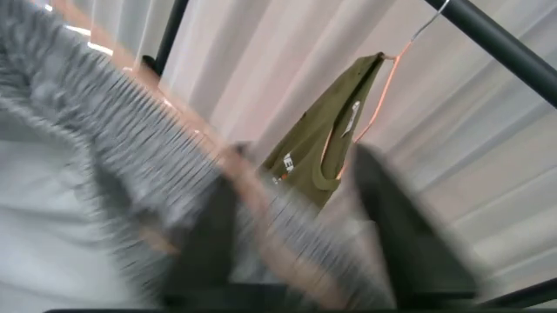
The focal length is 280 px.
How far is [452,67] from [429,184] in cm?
43.4

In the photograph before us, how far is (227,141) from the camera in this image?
4.919 ft

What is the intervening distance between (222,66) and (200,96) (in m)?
0.199

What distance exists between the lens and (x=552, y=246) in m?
0.945

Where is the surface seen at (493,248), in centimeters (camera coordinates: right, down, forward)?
(81.2, 34.8, 104.1)

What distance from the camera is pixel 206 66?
1312 millimetres

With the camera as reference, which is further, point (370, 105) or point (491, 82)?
point (370, 105)

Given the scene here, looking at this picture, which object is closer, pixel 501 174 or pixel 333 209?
pixel 501 174

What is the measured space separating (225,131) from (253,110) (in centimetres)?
23.5

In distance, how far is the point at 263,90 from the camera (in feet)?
4.260

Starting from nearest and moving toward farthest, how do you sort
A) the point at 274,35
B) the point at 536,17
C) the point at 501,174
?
the point at 536,17 → the point at 501,174 → the point at 274,35

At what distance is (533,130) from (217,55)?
119.2cm

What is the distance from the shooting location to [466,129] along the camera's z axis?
93.7 centimetres

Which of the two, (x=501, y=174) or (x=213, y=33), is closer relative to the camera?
(x=501, y=174)

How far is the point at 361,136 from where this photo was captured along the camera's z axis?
109.6 cm

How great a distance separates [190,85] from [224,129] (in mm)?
290

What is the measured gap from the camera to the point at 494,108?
2.842 ft

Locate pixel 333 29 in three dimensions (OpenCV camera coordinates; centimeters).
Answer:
(21.3, -46.7, 104.2)

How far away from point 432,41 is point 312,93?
17.75 inches

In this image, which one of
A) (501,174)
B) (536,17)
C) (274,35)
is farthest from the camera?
(274,35)

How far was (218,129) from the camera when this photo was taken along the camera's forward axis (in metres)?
1.538

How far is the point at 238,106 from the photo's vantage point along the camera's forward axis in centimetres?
141.2

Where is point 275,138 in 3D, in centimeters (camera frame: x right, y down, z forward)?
(-0.4, -7.9, 131.0)
